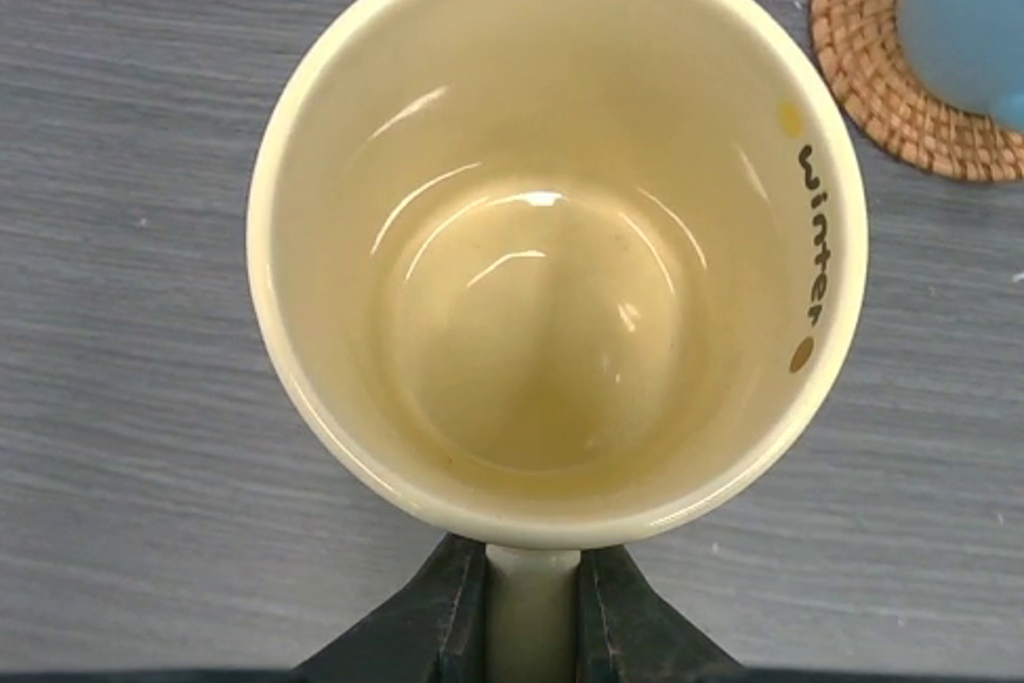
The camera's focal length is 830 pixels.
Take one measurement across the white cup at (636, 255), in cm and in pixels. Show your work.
Actual size ≈ 7.2 cm
Opposite edges: (326, 444), (844, 130)
Size in the image = √((844 - 326)² + (444 - 130)²) = 606 px
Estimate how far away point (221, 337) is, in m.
0.259
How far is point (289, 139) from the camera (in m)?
0.098
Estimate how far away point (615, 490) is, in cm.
12.0
